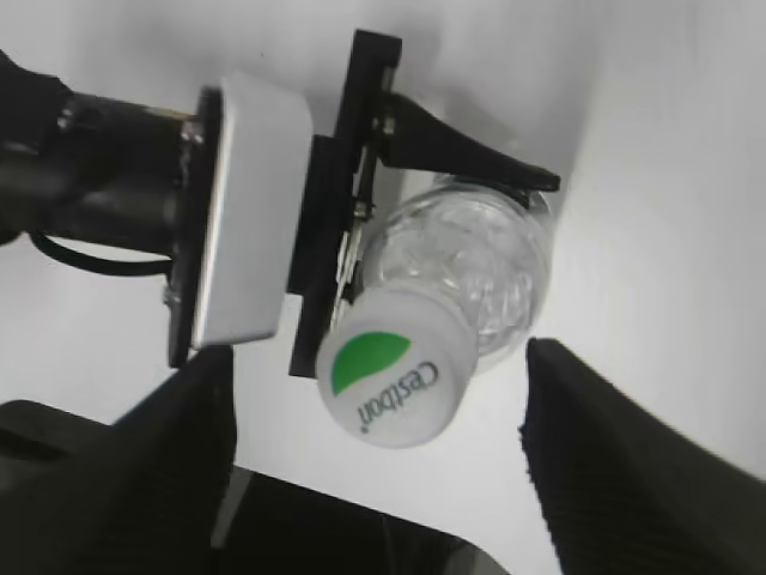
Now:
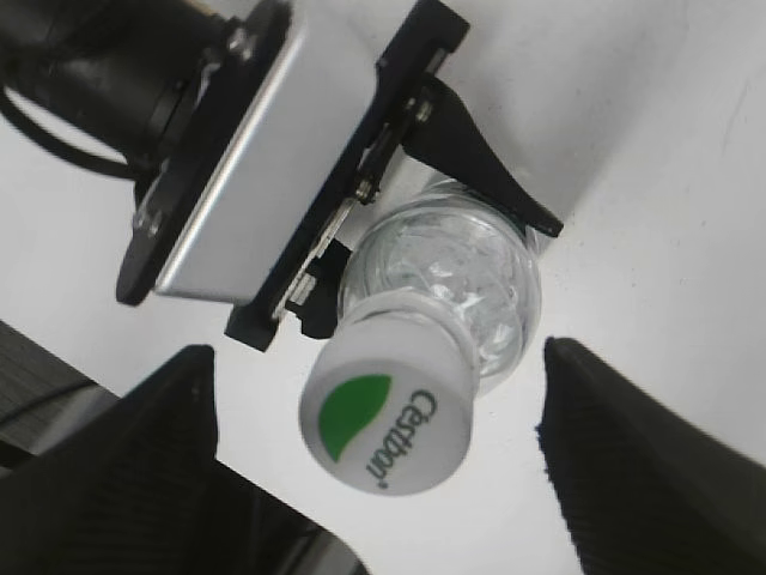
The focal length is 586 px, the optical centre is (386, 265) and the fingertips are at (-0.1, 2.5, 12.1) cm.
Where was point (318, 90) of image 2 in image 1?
[267, 139]
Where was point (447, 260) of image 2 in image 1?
[440, 245]
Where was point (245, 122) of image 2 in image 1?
[215, 190]
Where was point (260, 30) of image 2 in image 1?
[202, 116]
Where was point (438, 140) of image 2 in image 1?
[410, 145]
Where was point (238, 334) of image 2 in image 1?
[299, 372]
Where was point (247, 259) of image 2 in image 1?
[262, 296]
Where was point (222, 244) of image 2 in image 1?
[234, 292]
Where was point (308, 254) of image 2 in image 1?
[338, 282]
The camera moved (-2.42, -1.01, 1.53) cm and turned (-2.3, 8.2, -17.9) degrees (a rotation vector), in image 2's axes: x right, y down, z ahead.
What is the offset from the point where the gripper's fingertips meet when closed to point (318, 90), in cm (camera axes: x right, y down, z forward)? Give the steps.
Match in image 1: (267, 139)
Lens distortion: small
Corrected for the turn = (267, 139) rotated by (2.3, -8.2, 17.9) degrees = (227, 64)
Disparity in x = 227 − 318 = -91 px
Pixels from centre = 227 − 386 = -159 px
Depth = (focal length × move right − pixels from centre × move ahead) / disparity = (586 × (-2.42) − (-159) × 1.53) / (-91) = (-1418.12 − (-243.27)) / (-91) = -1174.85 / (-91) = 12.9 cm
Right of the camera = (x − centre x) × depth / focal length = (318 − 386) × 12.9 / 586 = -1.5 cm
Down from the camera = (y − centre y) × depth / focal length = (90 − 265) × 12.9 / 586 = -3.9 cm
From the fingertips = (right, down, depth) − fingertips = (-1.5, -3.9, 12.9) − (-0.1, 2.5, 12.1) = (-1.4, -6.4, 0.8) cm
Is that point where the fingertips would close? no
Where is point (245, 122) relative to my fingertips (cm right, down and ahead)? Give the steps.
Match in image 1: (215, 190)
Lens distortion: small
Corrected for the turn = (215, 190) rotated by (2.3, -8.2, 17.9) degrees = (157, 96)
Disparity in x = 157 − 245 = -88 px
Pixels from centre = 157 − 386 = -229 px
Depth = (focal length × move right − pixels from centre × move ahead) / disparity = (586 × (-2.42) − (-229) × 1.53) / (-88) = (-1418.12 − (-350.37)) / (-88) = -1067.75 / (-88) = 12.1 cm
Right of the camera = (x − centre x) × depth / focal length = (245 − 386) × 12.1 / 586 = -2.9 cm
Down from the camera = (y − centre y) × depth / focal length = (122 − 265) × 12.1 / 586 = -3.0 cm
From the fingertips = (right, down, depth) − fingertips = (-2.9, -3.0, 12.1) − (-0.1, 2.5, 12.1) = (-2.8, -5.5, 0.0) cm
Is that point where the fingertips would close? no
